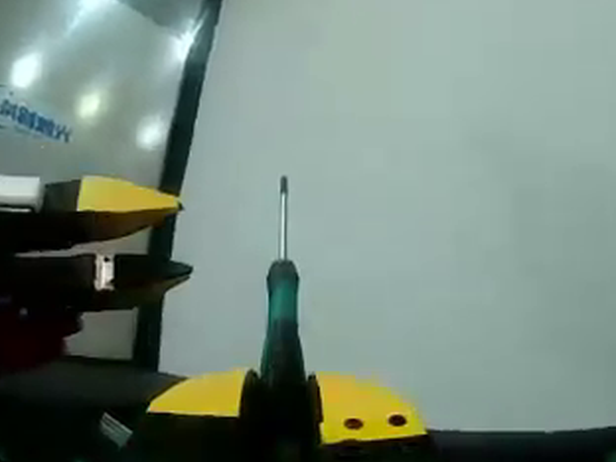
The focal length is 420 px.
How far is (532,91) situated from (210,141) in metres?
0.805

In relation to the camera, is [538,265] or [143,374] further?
[143,374]

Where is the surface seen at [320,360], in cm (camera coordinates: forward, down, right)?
(74.4, 23.9, 2.5)

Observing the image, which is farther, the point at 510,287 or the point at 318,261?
the point at 318,261

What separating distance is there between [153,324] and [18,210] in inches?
37.61

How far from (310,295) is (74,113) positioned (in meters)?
0.723

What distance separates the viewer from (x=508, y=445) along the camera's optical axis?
413mm

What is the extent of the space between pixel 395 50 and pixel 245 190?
18.07 inches

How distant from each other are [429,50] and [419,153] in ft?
0.718

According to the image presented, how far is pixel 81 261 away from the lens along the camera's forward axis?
191 mm

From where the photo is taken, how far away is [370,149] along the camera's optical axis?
780 millimetres

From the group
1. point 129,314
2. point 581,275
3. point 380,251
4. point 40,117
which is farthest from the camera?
point 129,314

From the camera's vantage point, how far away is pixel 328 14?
92.7 centimetres

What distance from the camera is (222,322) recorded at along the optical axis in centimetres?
90.7

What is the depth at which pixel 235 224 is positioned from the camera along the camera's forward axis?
3.116ft

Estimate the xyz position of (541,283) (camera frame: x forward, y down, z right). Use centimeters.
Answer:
(54.7, 8.6, 34.5)

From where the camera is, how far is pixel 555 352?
20.15 inches

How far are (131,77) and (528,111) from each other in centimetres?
98.9

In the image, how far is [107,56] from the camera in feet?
3.173

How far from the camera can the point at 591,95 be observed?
53.7 centimetres

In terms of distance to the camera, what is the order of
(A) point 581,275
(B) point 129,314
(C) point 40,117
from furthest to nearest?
(B) point 129,314 > (C) point 40,117 > (A) point 581,275

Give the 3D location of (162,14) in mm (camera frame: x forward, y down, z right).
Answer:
(1115, -665, -451)

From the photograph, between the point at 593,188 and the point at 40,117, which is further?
the point at 40,117
